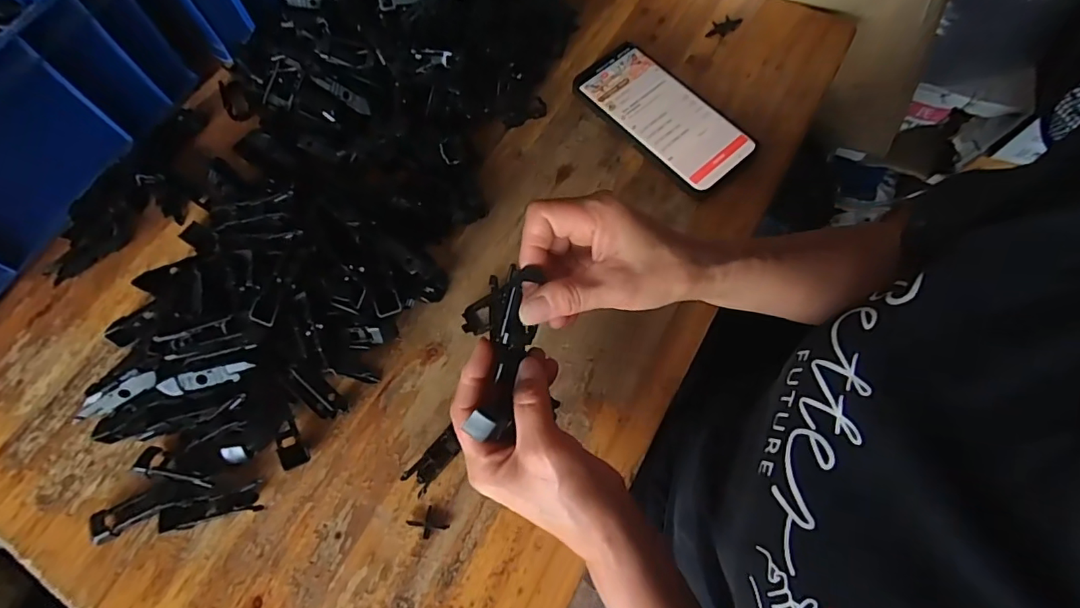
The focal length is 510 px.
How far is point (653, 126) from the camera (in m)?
0.450
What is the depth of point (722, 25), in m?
0.504
